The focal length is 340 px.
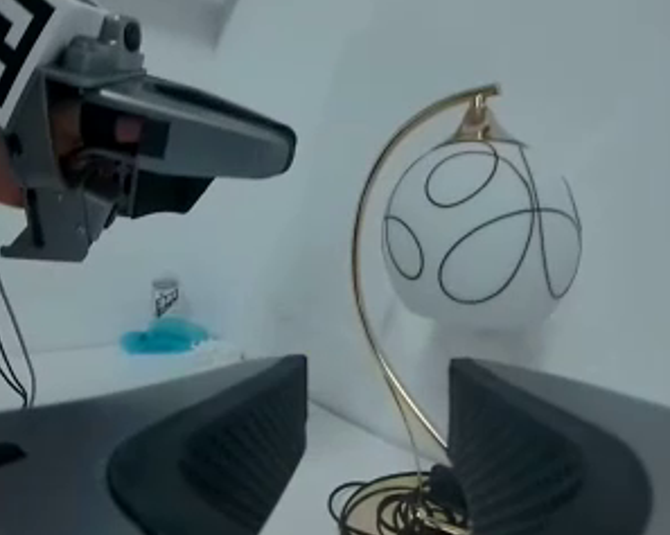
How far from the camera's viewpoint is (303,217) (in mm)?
559

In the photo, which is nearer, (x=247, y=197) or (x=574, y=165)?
(x=574, y=165)

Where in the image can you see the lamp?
[486,231]

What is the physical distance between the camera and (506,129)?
307mm

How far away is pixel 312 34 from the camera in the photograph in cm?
52.1

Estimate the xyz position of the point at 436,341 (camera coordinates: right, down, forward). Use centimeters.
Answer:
(11.8, 9.0, 39.5)

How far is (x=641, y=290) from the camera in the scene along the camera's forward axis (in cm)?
23.5

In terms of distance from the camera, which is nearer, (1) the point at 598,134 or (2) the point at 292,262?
(1) the point at 598,134

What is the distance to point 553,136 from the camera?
0.898 ft

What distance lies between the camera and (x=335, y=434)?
0.483 metres

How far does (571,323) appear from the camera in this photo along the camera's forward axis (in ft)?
0.934

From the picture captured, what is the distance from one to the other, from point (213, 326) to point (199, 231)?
23.7 centimetres

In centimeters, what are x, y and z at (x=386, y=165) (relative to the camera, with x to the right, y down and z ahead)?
(6.8, -13.2, 42.8)

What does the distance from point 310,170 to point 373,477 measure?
0.445 m

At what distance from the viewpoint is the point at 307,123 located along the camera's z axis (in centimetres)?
53.8

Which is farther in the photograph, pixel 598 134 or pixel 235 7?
pixel 235 7

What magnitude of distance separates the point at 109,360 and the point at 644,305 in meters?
0.880

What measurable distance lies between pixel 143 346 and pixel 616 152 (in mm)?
889
